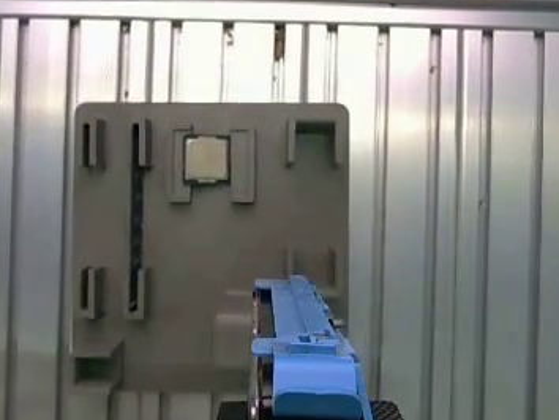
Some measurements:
Q: Determine the distance from the spot at pixel (352, 389) to the spot at pixel (453, 373). I need it in cm.
A: 38.3cm.
Q: How far into the scene is the spot at pixel (539, 30), counting from the camera, in cm?
A: 48.0cm.
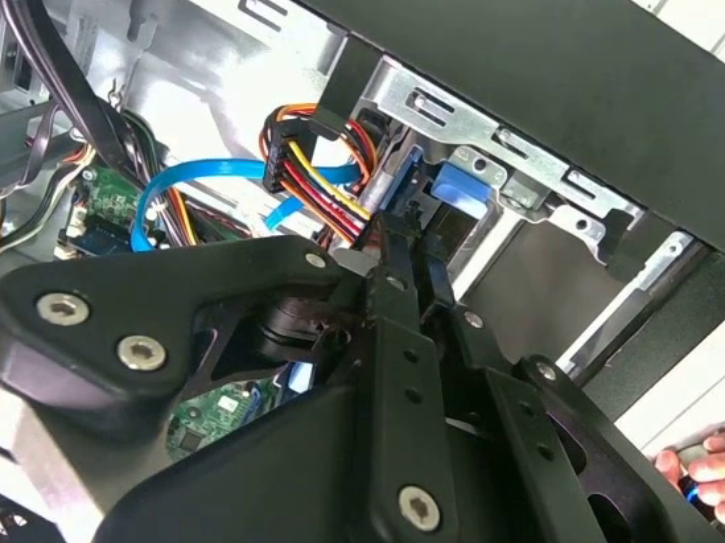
Q: Determine the distance from the spot at pixel (585, 32) to the spot at pixel (547, 383). I need it in cm.
A: 8.1cm.
Q: How far into the scene is the spot at pixel (547, 383), counting from the camera, in cm?
A: 11.6cm.
